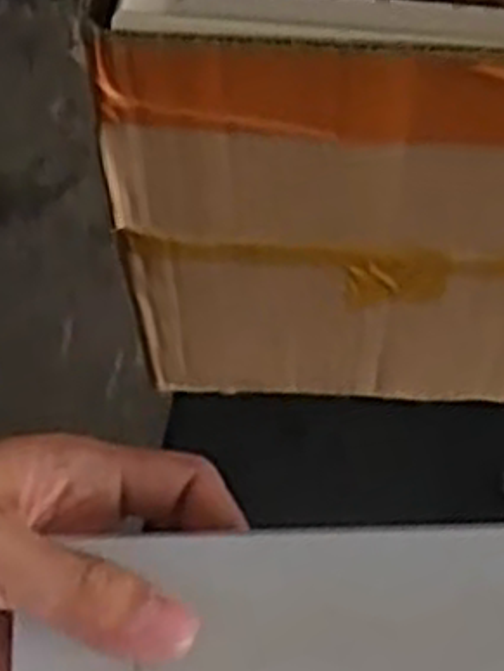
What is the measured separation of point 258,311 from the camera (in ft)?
2.032

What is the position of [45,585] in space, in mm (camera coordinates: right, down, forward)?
(-52, 63, 325)

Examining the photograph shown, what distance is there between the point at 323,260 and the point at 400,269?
0.123 feet

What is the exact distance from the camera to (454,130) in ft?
1.622

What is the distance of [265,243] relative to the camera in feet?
1.848

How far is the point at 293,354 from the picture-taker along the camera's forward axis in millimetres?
661

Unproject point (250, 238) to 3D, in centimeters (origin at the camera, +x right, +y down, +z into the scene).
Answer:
(-0.1, -4.6, 56.2)

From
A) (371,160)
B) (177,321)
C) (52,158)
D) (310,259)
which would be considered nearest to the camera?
(371,160)

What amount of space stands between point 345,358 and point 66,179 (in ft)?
3.576

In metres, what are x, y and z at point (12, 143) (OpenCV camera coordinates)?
(-0.334, -0.270, 1.685)

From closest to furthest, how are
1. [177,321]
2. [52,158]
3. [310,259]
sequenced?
1. [310,259]
2. [177,321]
3. [52,158]

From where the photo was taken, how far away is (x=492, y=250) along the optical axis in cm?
55.3

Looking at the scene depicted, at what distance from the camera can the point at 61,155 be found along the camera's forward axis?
1674 mm

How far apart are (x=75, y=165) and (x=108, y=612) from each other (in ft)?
4.596

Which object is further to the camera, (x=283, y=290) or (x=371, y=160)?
(x=283, y=290)

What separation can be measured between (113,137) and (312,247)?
109mm

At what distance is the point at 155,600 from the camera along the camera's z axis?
13.37 inches

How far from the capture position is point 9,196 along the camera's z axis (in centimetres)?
166.9

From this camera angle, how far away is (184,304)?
0.620 m

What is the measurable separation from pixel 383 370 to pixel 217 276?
5.01 inches

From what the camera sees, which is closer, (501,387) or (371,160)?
(371,160)

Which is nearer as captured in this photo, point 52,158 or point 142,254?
point 142,254

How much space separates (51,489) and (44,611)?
44mm
